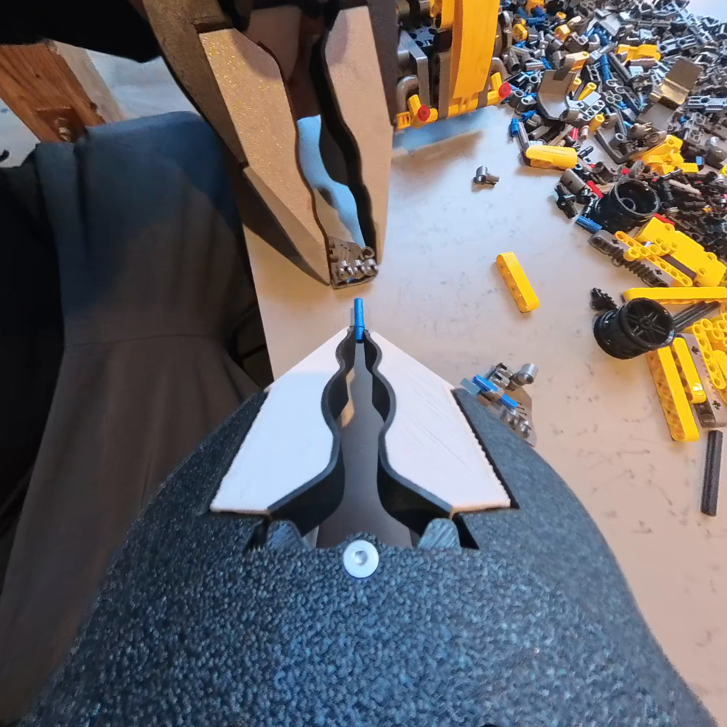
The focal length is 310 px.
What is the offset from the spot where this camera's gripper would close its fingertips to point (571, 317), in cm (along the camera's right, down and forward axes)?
(12.7, -1.4, 3.3)

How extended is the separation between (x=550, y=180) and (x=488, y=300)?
0.116m

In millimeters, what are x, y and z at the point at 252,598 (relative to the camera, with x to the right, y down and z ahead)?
(-17, 36, 47)

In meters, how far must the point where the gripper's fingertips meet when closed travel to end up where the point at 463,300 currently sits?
0.070

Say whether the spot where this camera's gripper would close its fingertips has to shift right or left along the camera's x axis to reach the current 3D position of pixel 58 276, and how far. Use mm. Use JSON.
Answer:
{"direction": "left", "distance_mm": 229}

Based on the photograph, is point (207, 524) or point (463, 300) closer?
point (207, 524)

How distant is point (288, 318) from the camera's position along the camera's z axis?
0.546 feet

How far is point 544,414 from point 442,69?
0.207 m

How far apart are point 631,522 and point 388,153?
0.721 ft

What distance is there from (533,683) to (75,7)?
1.156 ft

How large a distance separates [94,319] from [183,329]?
0.057m

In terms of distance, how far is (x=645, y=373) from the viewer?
18.0 centimetres

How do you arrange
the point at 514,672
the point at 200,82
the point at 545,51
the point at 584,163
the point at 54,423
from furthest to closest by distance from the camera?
1. the point at 545,51
2. the point at 584,163
3. the point at 54,423
4. the point at 200,82
5. the point at 514,672

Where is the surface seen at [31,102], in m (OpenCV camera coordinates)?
(-0.804, -0.634, 0.740)

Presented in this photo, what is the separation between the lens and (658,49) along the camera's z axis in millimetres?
268

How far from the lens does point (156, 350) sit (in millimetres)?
232

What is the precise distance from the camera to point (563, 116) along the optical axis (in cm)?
21.6

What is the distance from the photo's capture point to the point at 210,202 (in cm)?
27.9

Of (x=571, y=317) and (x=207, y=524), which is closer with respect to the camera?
(x=207, y=524)

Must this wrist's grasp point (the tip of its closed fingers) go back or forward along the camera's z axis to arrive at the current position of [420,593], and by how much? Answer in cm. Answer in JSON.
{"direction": "back", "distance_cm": 10.5}

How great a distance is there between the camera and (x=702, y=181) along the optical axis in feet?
0.752

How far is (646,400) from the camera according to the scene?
17.5 cm

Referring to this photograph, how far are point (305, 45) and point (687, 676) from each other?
33.5 cm

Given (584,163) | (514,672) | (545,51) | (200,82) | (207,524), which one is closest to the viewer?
(514,672)

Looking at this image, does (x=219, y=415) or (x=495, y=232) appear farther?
(x=219, y=415)

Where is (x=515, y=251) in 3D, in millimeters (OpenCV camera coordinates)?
(98, -72, 196)

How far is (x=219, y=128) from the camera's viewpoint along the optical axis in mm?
119
